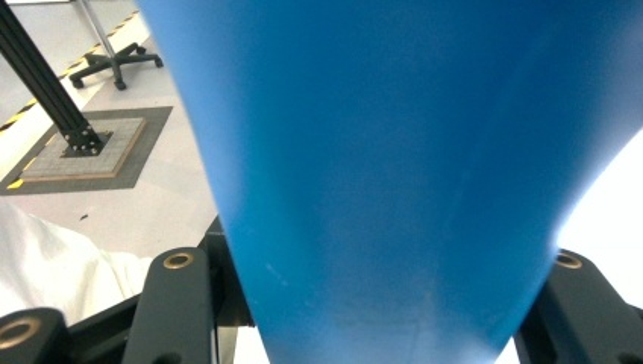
**The spot at pixel (21,290) or the spot at pixel (34,105), farther from camera?**
the spot at pixel (34,105)

**Estimate the distance from the camera to the spot at pixel (159,251). (Unit: cm) A rough figure will do. Spell it out.**
one hundred twenty-seven centimetres

**Is the spot at pixel (134,140) nearer than 95 centimetres to the camera or not?**
no

